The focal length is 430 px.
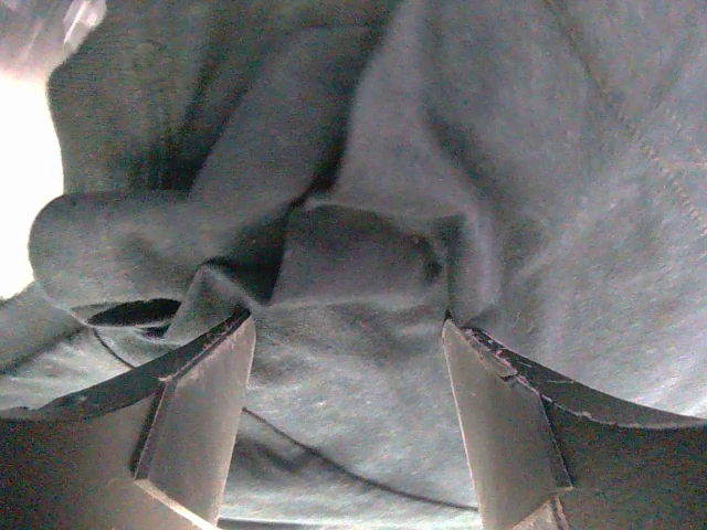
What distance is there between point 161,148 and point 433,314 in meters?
0.100

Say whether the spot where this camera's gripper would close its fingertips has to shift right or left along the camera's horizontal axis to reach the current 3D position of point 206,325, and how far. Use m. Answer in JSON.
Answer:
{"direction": "left", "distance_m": 0.046}

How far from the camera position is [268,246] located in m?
0.127

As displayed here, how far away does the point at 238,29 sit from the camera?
101 millimetres

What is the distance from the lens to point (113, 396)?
0.243 feet

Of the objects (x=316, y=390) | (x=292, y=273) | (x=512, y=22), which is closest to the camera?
(x=512, y=22)

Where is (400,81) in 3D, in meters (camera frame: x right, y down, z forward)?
(0.011, -0.046, 0.105)

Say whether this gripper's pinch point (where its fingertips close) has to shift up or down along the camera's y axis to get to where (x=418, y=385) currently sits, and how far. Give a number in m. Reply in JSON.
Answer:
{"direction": "down", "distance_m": 0.027}

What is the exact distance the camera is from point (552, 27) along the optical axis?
102 mm

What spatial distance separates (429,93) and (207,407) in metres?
0.094

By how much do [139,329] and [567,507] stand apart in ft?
0.417

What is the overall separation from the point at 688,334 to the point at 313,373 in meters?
0.143

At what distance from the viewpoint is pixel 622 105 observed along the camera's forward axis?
4.48 inches

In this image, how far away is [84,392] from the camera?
78mm

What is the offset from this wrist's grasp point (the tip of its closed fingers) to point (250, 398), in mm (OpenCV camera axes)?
(-39, 31, 19)

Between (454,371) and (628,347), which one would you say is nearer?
(454,371)

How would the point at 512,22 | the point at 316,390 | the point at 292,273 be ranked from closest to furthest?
the point at 512,22
the point at 292,273
the point at 316,390

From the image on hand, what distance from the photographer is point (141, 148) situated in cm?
11.6

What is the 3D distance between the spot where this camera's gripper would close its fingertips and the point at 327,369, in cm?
2.0

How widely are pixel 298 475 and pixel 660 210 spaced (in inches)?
7.14

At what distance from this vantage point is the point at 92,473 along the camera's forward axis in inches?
2.35

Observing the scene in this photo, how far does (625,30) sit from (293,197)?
92 millimetres

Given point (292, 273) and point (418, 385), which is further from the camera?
point (418, 385)

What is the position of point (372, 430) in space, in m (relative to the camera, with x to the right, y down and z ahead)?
(0.008, 0.070, 0.187)

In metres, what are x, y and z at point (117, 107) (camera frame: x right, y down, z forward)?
(-0.061, -0.041, 0.109)

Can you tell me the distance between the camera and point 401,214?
0.123 meters
